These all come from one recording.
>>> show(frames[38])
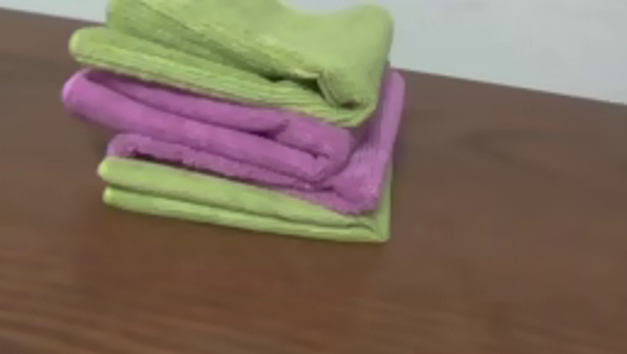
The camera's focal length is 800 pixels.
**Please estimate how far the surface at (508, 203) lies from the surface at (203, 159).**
18 centimetres

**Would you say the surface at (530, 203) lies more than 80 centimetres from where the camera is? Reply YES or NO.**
NO

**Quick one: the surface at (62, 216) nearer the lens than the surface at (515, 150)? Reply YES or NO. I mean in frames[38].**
YES

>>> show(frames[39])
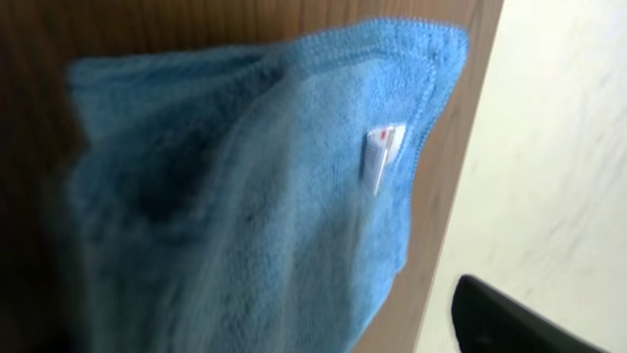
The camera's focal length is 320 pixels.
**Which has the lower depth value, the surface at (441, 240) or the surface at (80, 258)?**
The surface at (80, 258)

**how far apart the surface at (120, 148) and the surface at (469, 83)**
32 centimetres

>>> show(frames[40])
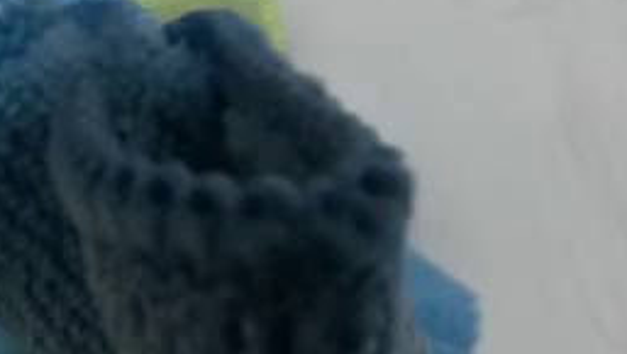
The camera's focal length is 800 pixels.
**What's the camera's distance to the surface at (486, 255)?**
33 centimetres

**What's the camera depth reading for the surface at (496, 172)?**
31 centimetres

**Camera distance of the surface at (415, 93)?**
32 centimetres

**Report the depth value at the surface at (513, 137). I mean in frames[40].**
31 centimetres

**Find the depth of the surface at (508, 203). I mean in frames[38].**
47 centimetres

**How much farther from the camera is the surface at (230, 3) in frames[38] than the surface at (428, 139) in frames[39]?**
18 centimetres

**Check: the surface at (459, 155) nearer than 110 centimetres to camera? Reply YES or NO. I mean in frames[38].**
YES

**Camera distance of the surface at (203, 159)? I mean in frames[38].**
41 centimetres

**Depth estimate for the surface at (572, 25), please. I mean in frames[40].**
28 centimetres

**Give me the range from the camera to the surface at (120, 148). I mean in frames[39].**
7 centimetres

